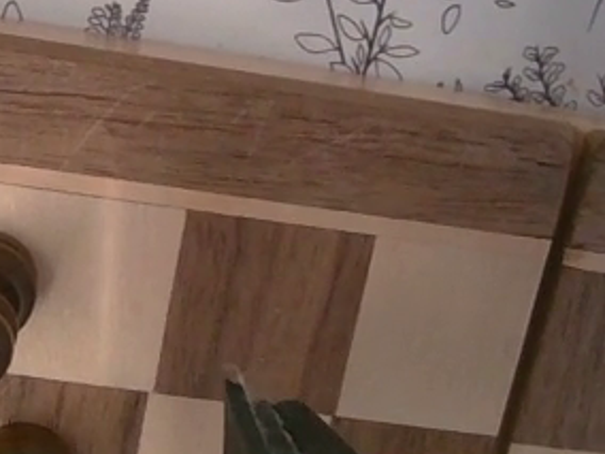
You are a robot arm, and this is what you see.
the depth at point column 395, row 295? 0.151 m.
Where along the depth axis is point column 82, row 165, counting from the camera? 0.133 m.
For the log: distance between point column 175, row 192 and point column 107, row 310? 0.021 m.
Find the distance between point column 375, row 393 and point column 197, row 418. 0.029 m.
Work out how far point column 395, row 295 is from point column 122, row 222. 0.044 m.
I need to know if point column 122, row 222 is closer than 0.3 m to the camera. Yes.
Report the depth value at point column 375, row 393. 0.156 m.
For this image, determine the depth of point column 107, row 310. 0.141 m.
